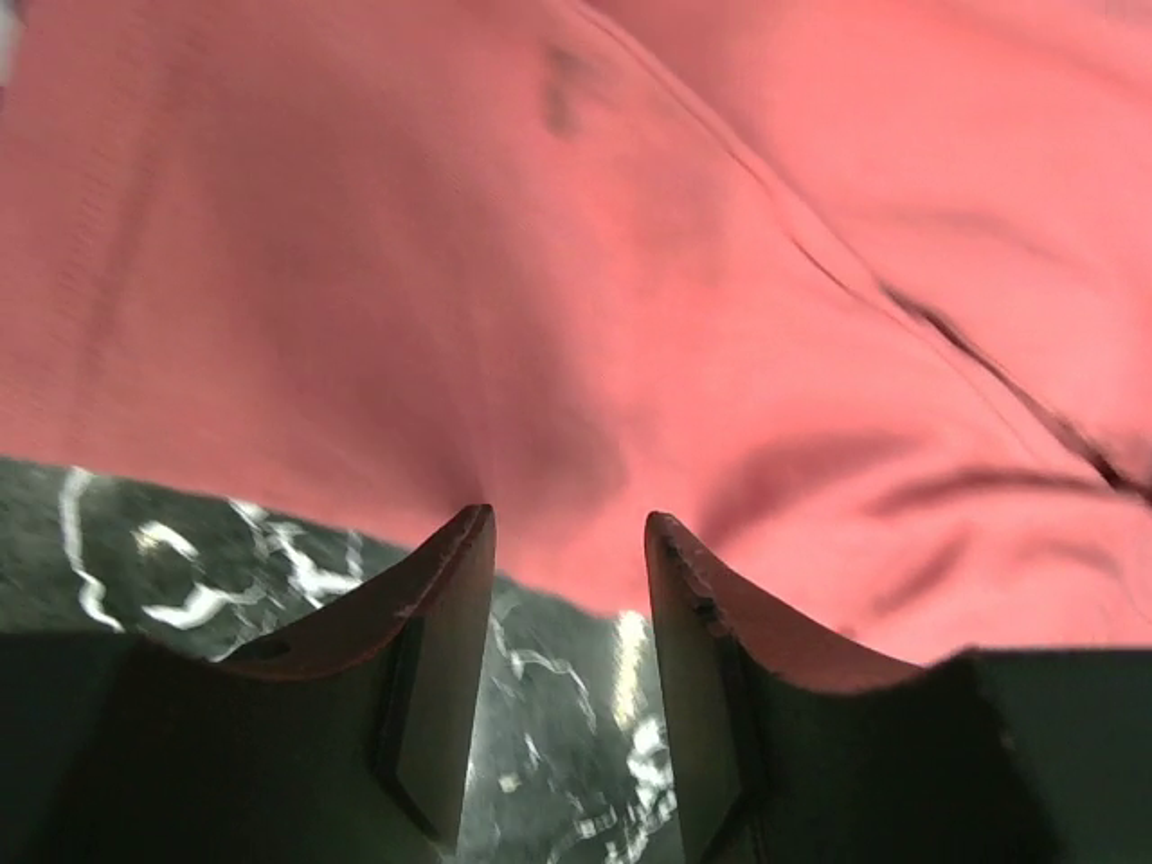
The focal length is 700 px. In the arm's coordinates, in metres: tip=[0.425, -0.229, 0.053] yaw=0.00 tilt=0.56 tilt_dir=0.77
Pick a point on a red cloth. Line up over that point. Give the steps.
Red cloth: at (785, 274)
Spot straight below the gripper: (515, 458)
Gap right in the image ≈ 0.071 m
Gap up in the image ≈ 0.042 m
Image right, in the arm's axes = (cos(yaw), sin(yaw)) = (cos(0.00), sin(0.00)) = (1.000, 0.000)
Image up, in the arm's axes = (-sin(yaw), cos(yaw)) = (0.000, 1.000)
Move = gap right × image right + gap up × image up = 0.071 × (1.000, 0.000) + 0.042 × (0.000, 1.000) = (0.071, 0.042) m
Goal = tip + move = (0.425, -0.229) + (0.071, 0.042) = (0.496, -0.187) m
Distance to move = √(0.071² + 0.042²) = 0.082 m
Lined up before moving (within 0.02 m)? 0.082 ≥ 0.02, so no
